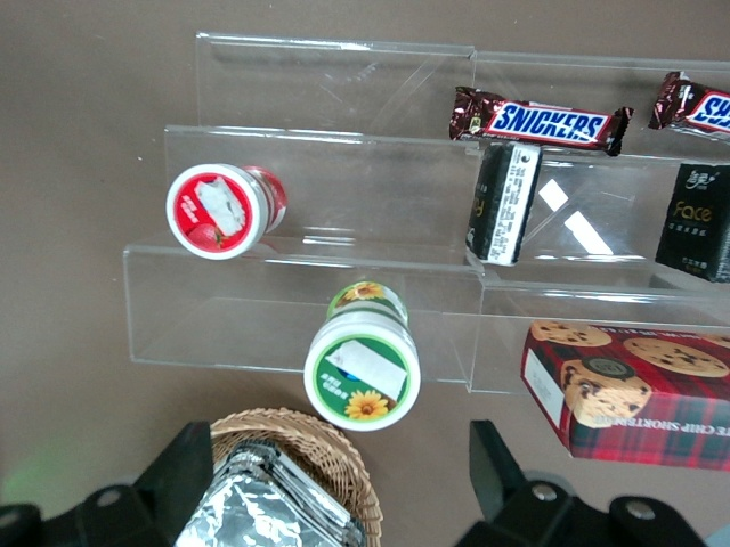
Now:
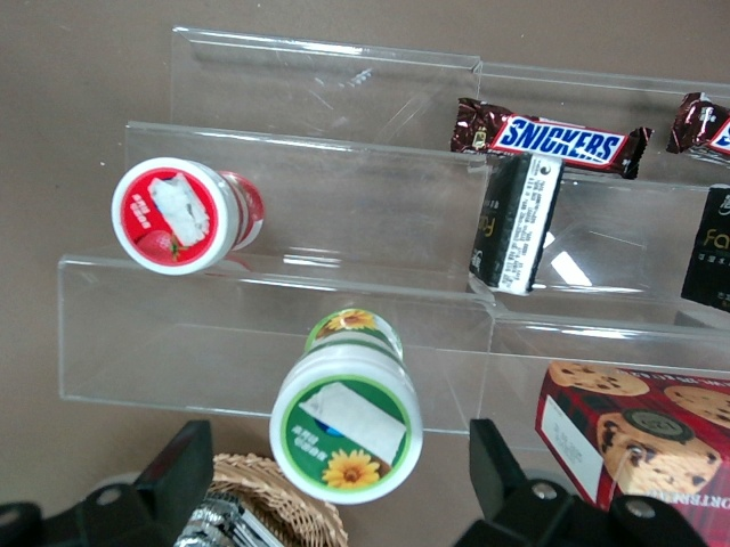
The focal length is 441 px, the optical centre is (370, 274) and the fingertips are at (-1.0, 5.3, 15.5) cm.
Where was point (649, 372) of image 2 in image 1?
[616, 327]
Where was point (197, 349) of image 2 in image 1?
[238, 318]
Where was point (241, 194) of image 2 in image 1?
[267, 187]
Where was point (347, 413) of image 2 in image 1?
[362, 363]
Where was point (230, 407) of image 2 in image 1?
[268, 365]
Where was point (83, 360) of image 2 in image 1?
[146, 330]
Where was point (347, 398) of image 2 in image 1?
[362, 352]
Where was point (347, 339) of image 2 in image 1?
[360, 307]
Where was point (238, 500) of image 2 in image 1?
[275, 446]
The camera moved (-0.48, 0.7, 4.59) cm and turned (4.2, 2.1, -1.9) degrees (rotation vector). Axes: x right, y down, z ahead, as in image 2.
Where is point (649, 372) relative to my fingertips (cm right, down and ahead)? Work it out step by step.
Match in image 1: (616, 327)
Lens distortion: small
Without the rotation = (616, 327) rotated by (-4.2, -2.1, 1.9) degrees = (596, 367)
Parallax in x = 596 − 649 = -53 px
Pixels from centre = 596 − 370 = 226 px
Depth = (focal length × move right − pixels from centre × move ahead) / parallax = (441 × (-0.48) − 226 × 4.59) / (-53) = (-211.68 − 1037.34) / (-53) = -1249.02 / (-53) = 23.6 cm
Right of the camera ≈ 15.1 cm
Down from the camera ≈ 5.3 cm
Offset = (right, down, depth) − fingertips = (15.1, 5.3, 23.6) − (-1.0, 5.3, 15.5) = (16.1, 0.0, 8.1) cm
Would the fingertips close on that exact spot? no
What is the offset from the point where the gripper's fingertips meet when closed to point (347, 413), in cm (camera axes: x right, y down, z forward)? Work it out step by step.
Match in image 1: (362, 363)
Lens distortion: small
Without the rotation = (362, 363) rotated by (-4.2, -2.1, 1.9) degrees = (342, 397)
Parallax in y = 397 − 413 = -16 px
Pixels from centre = 397 − 274 = 123 px
Depth = (focal length × move down − pixels from centre × move ahead) / parallax = (441 × 0.7 − 123 × 4.59) / (-16) = (308.7 − 564.57) / (-16) = -255.87 / (-16) = 16.0 cm
Right of the camera = (x − centre x) × depth / focal length = (347 − 370) × 16.0 / 441 = -0.8 cm
Down from the camera = (y − centre y) × depth / focal length = (413 − 274) × 16.0 / 441 = 5.0 cm
Offset = (right, down, depth) − fingertips = (-0.8, 5.0, 16.0) − (-1.0, 5.3, 15.5) = (0.2, -0.3, 0.5) cm
Would the fingertips close on that exact spot? maybe
